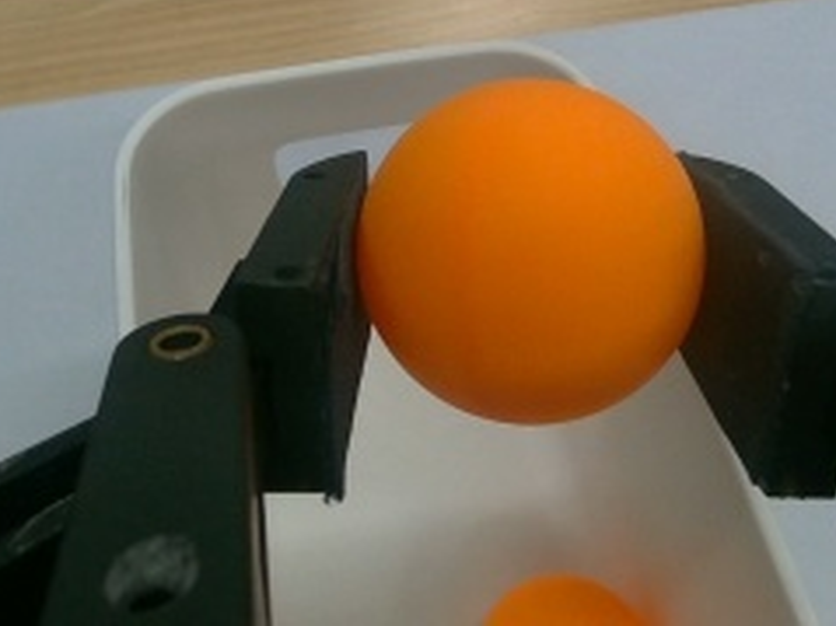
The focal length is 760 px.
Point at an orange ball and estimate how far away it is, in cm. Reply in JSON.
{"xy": [529, 222], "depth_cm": 8.2}
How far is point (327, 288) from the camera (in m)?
0.077
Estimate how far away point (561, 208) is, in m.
0.082
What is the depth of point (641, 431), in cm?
16.1
